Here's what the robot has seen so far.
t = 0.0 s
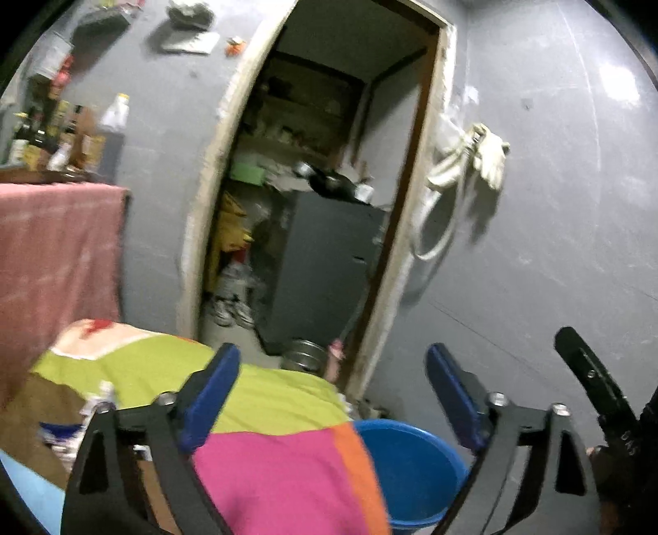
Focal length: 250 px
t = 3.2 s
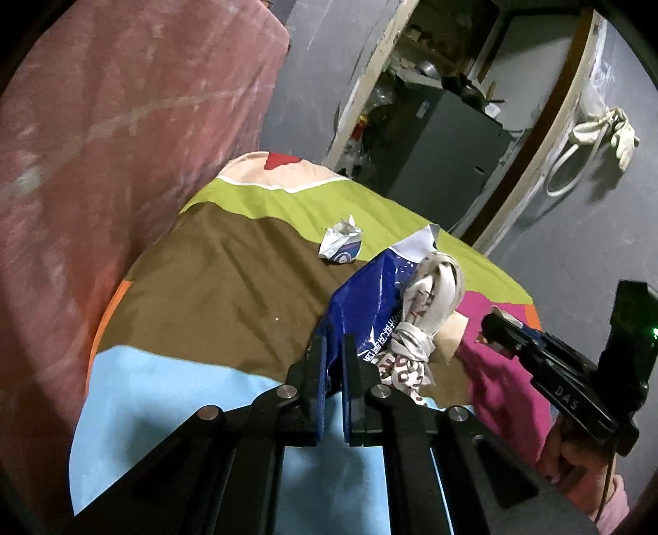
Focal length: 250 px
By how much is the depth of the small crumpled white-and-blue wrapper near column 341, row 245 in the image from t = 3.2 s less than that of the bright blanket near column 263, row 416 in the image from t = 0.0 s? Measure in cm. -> 6.0 cm.
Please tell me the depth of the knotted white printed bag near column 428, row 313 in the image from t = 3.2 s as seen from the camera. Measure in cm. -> 12.4 cm.
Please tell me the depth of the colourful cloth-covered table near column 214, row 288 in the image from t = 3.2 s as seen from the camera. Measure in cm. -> 14.7 cm.
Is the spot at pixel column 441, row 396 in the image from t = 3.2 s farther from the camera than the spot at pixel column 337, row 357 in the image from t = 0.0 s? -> No.
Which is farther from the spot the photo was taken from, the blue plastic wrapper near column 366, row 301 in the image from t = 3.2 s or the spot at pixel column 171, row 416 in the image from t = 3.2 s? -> The blue plastic wrapper near column 366, row 301 in the image from t = 3.2 s.
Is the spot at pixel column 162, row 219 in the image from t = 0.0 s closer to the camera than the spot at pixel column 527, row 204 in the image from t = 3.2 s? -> Yes.
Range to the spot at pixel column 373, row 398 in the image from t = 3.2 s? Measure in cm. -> 7.3 cm.
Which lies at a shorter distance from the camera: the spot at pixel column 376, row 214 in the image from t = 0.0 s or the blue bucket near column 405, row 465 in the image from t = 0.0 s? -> The blue bucket near column 405, row 465 in the image from t = 0.0 s.
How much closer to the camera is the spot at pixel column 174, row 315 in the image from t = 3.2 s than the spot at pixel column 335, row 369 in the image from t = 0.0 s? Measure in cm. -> 101.0 cm.
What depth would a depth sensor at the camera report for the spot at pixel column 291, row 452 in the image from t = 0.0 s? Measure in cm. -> 23.1 cm.
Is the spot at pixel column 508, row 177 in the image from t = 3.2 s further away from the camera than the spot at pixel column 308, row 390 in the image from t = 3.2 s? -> Yes.
